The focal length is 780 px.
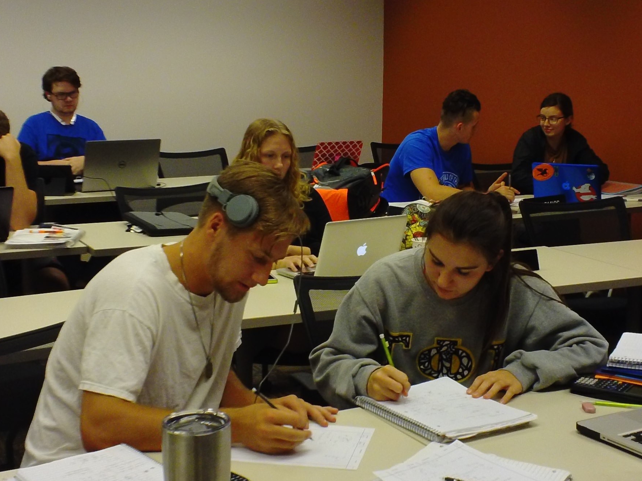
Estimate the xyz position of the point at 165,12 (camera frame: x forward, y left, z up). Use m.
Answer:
(6.87, 1.38, 2.02)

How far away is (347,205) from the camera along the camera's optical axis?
3273mm

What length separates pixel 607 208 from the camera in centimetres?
366

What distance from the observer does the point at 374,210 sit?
3.47m

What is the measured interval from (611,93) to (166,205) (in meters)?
3.34

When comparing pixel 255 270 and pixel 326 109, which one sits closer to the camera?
pixel 255 270

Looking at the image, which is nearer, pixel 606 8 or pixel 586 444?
pixel 586 444

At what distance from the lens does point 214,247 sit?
1425 millimetres

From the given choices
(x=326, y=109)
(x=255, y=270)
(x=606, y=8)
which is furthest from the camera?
(x=326, y=109)

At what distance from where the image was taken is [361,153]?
7961 mm

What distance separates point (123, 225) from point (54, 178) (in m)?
0.94

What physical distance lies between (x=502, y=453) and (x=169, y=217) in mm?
2511

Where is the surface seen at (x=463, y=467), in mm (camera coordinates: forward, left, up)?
(1349, -247, -395)

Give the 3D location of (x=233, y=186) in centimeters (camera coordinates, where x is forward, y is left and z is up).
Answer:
(142, 16, 10)

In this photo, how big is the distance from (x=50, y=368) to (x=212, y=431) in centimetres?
57

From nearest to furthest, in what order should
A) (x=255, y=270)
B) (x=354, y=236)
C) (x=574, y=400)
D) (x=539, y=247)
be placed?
(x=255, y=270), (x=574, y=400), (x=354, y=236), (x=539, y=247)

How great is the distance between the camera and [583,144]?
520 centimetres

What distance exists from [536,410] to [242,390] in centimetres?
64

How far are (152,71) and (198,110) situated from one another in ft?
1.80

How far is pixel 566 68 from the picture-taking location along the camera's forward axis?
577 cm

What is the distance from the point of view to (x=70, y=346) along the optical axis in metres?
1.42

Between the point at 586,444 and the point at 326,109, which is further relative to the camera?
the point at 326,109

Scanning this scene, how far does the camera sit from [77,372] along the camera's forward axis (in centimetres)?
142
